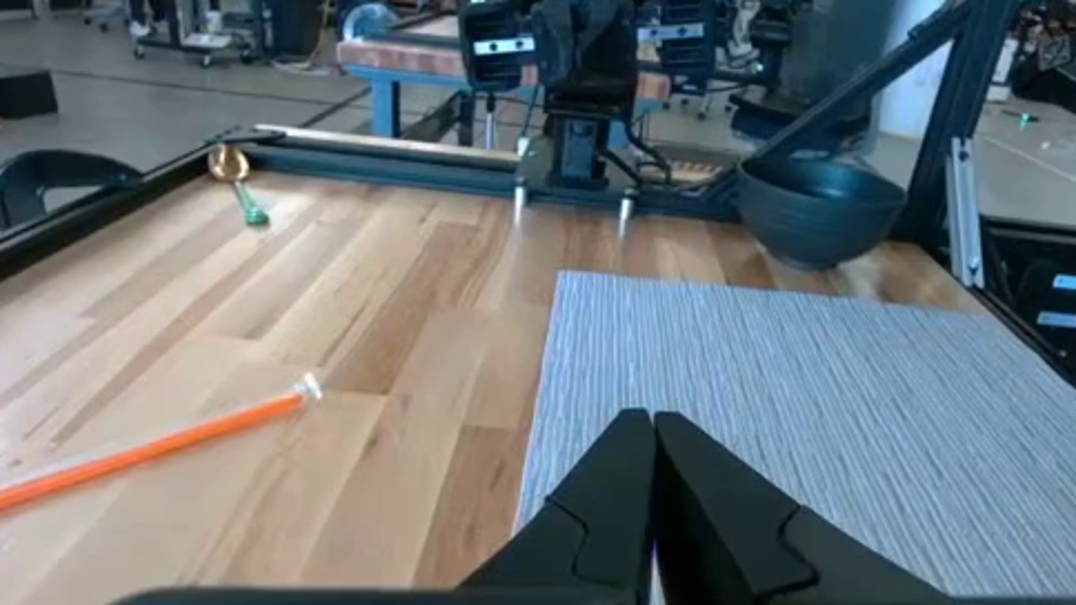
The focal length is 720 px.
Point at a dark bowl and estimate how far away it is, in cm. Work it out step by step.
Position in the image: (821, 205)
Endpoints: (742, 212), (895, 217)
Size in pixels = √((895 - 742)² + (217 - 212)²) = 153 px
Actual size ≈ 13.0 cm
Distance from the camera = focal length × actual size / size in pixels = 720 × 13.0 / 153 = 61.2 cm
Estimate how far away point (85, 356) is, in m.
0.403
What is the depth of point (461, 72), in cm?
173.1
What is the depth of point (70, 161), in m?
0.571
